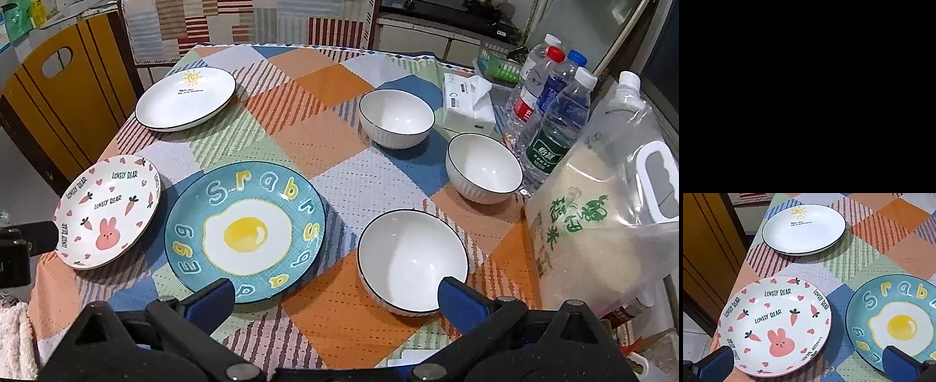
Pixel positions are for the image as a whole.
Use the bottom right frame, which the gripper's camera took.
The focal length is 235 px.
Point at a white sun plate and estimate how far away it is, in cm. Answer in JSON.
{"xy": [803, 229], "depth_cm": 59.0}
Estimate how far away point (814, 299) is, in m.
0.424
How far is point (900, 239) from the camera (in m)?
0.529
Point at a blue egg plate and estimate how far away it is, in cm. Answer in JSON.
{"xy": [902, 322], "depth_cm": 38.5}
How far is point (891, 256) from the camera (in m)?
0.498
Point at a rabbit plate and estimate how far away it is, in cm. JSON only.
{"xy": [774, 325], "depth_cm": 41.5}
